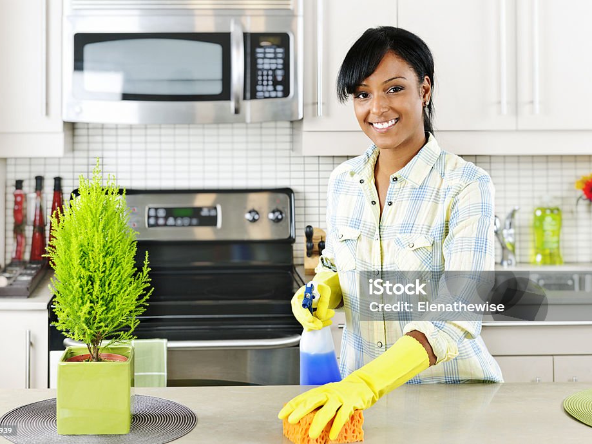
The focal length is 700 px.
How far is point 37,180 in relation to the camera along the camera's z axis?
2684 millimetres

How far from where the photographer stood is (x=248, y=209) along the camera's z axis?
9.03 feet

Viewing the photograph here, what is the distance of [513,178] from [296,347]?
4.14ft

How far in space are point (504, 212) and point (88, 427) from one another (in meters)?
2.17

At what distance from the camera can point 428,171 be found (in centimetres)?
160

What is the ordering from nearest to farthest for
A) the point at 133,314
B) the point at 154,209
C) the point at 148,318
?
the point at 133,314 → the point at 148,318 → the point at 154,209

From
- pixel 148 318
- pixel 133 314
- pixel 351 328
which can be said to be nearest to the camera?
pixel 133 314

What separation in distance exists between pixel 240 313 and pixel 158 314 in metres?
0.26

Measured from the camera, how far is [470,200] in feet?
4.92

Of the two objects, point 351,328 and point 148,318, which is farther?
point 148,318

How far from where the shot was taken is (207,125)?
2.81 m

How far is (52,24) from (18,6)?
130mm

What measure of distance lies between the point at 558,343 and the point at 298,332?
2.87 feet

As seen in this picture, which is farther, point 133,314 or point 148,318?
point 148,318

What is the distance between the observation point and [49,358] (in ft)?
7.23

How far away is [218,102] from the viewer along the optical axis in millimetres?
2425

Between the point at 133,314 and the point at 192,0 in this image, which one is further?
the point at 192,0

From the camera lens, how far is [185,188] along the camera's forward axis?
282 cm

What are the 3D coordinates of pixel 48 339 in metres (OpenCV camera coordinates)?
(-0.79, 0.37, 2.22)

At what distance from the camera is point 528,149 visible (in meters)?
2.52

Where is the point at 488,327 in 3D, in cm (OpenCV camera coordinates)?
(64, 35, 231)

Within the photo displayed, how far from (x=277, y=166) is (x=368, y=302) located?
127 centimetres

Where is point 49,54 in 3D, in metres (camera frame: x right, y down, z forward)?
(-0.86, -0.58, 2.42)
